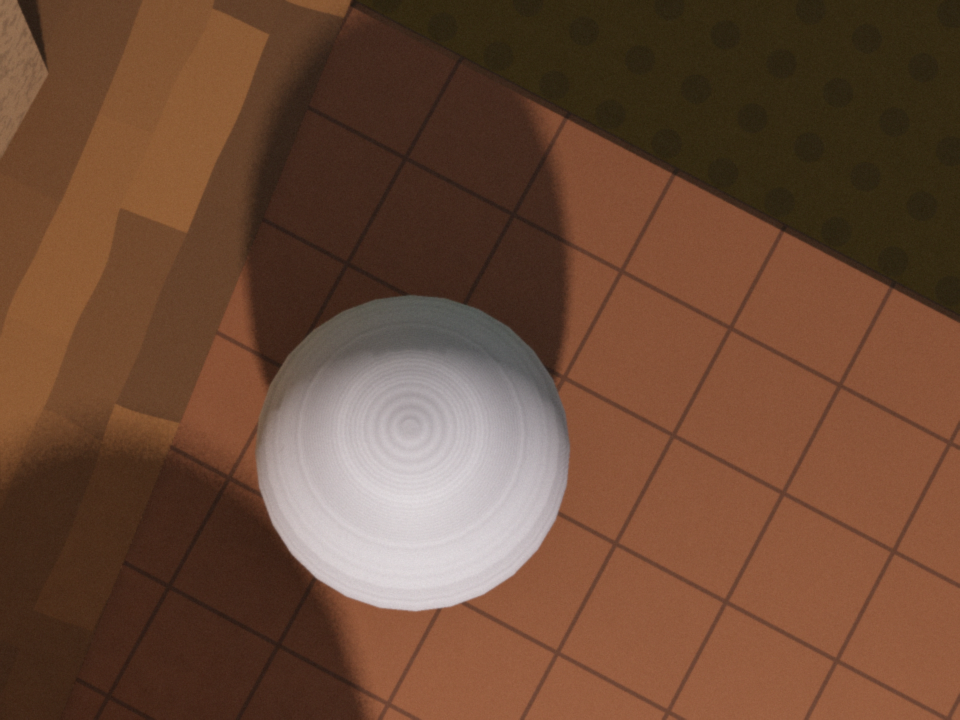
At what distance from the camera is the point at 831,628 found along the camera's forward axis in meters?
0.737

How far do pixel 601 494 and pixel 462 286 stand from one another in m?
0.048

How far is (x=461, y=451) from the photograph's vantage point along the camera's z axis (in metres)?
0.687

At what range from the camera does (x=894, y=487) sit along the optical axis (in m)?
0.741

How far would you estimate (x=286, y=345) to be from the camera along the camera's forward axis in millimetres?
746

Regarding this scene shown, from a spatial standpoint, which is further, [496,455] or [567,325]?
[567,325]

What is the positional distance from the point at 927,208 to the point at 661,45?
0.132m

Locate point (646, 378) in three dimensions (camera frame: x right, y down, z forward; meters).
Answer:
(0.031, 0.003, 0.745)

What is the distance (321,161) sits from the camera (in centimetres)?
75.2

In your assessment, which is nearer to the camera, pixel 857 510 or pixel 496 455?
pixel 496 455

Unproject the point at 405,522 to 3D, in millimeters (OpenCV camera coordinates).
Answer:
(-13, 28, 688)

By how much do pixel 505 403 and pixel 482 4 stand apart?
0.997 m

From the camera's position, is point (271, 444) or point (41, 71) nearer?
point (271, 444)

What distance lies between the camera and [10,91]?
73.3cm

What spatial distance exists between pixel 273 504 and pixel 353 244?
0.068 m

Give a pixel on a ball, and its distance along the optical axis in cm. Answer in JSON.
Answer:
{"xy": [412, 452], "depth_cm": 68.5}

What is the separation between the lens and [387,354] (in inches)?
27.24

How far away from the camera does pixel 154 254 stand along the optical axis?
0.749 metres
